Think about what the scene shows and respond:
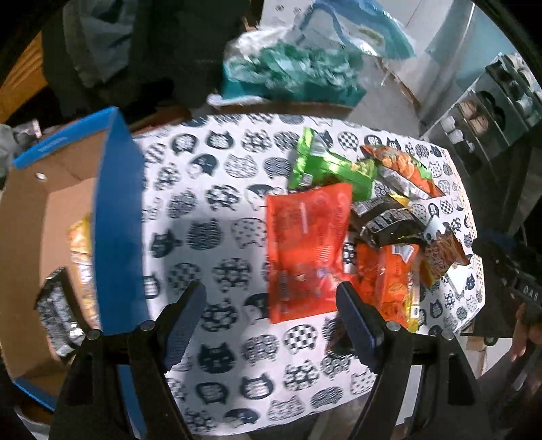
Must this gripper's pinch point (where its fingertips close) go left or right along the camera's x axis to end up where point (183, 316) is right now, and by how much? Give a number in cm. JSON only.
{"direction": "left", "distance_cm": 3.8}

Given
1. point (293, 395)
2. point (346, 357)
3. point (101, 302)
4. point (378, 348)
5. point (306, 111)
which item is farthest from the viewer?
point (306, 111)

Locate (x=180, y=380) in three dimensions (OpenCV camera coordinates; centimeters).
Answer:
(-10.2, 17.4, 17.3)

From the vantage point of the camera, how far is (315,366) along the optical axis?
0.661 feet

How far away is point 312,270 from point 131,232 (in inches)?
7.66

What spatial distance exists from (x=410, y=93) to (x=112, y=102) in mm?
1905

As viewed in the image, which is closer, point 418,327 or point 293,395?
point 293,395

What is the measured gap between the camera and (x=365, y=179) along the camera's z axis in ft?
0.80

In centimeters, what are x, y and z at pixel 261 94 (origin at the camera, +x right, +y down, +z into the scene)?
(-1.7, -27.1, 35.7)

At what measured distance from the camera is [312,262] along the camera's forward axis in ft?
0.67

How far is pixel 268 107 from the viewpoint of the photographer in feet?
1.31

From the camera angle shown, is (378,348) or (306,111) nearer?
(378,348)

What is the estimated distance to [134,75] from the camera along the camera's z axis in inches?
12.72

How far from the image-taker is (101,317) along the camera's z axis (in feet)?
0.32

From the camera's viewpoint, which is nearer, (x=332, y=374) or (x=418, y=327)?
(x=332, y=374)

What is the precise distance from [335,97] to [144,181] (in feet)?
1.45

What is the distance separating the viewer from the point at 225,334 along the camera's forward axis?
0.637 ft

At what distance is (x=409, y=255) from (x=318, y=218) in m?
0.13

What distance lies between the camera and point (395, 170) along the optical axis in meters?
0.27

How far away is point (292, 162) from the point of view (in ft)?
0.93

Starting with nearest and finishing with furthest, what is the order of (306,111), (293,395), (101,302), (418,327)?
(101,302) < (293,395) < (418,327) < (306,111)

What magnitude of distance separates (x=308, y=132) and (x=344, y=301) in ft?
0.69

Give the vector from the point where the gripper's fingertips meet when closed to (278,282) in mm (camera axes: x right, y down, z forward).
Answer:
(10, 24, 89)

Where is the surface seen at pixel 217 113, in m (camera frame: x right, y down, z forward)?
(-0.116, -0.255, 0.399)

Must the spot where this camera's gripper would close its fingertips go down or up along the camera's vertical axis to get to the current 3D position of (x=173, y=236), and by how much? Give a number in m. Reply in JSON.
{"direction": "up", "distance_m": 0.025}

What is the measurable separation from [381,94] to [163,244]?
1532mm

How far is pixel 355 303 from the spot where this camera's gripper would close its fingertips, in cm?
5.9
